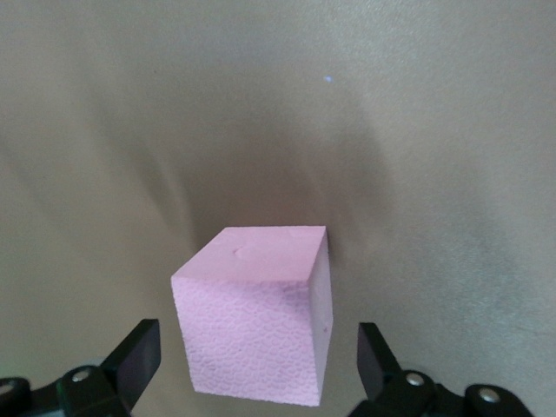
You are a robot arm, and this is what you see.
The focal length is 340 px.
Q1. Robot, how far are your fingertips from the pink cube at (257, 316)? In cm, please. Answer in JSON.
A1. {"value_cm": 3.4}

